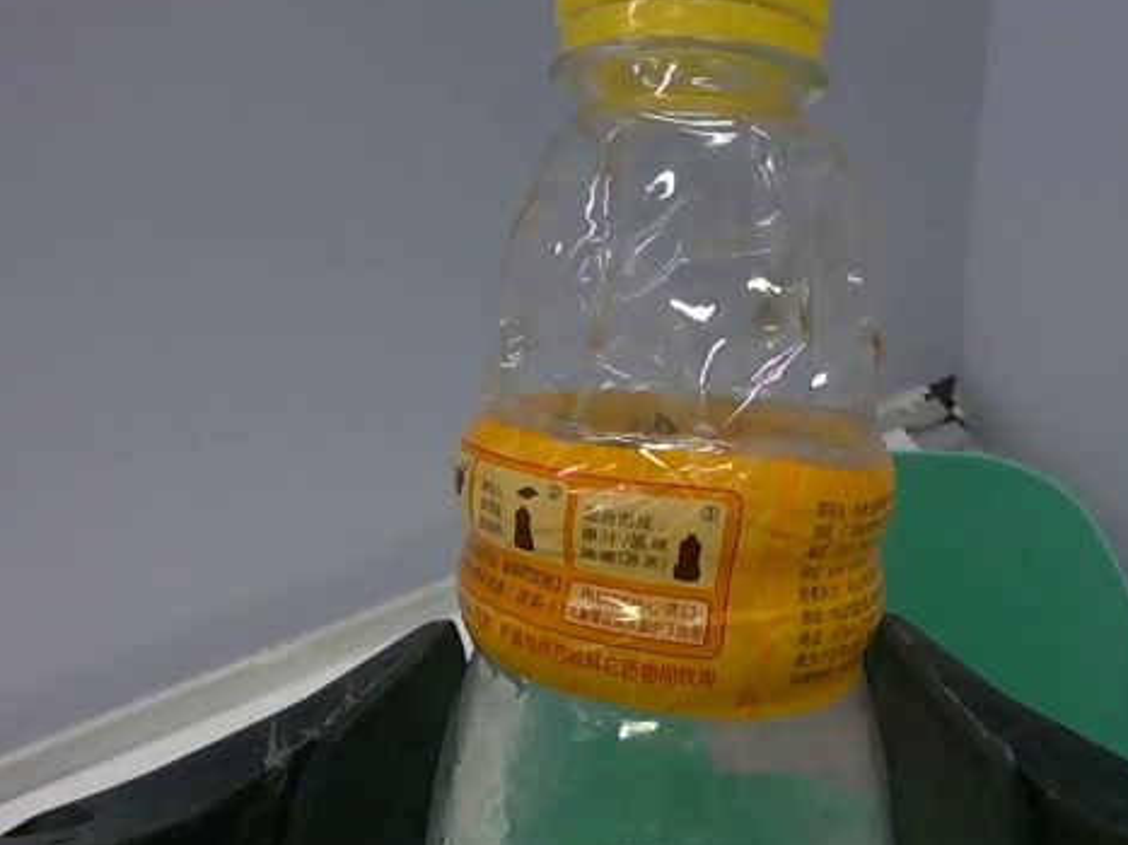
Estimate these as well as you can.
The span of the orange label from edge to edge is 3.1 cm.
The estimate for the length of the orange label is 5.4 cm.
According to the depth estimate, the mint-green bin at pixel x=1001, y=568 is 37.4 cm from the camera.
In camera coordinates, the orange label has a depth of 11.1 cm.
